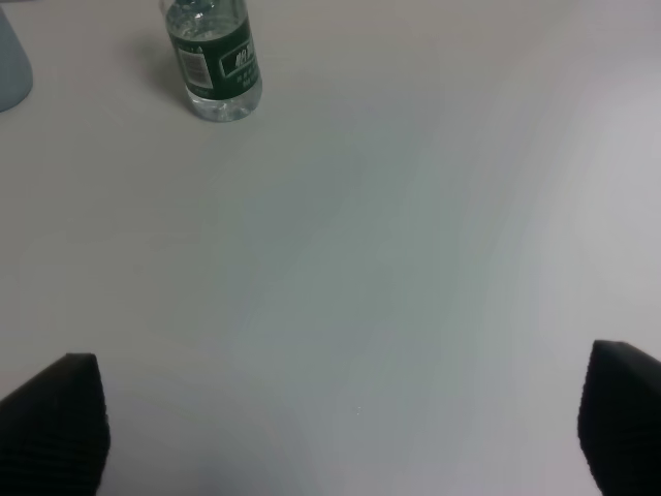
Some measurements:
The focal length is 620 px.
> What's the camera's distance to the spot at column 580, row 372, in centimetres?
It's 34.8 centimetres away.
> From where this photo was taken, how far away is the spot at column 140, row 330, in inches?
The depth is 14.9 inches.
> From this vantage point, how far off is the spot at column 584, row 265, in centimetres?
It's 38.9 centimetres away.
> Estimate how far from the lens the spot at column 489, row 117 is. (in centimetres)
Its depth is about 47.2 centimetres.
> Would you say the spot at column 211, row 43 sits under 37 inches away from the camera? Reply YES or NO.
YES.
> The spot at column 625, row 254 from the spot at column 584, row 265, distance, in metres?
0.028 metres
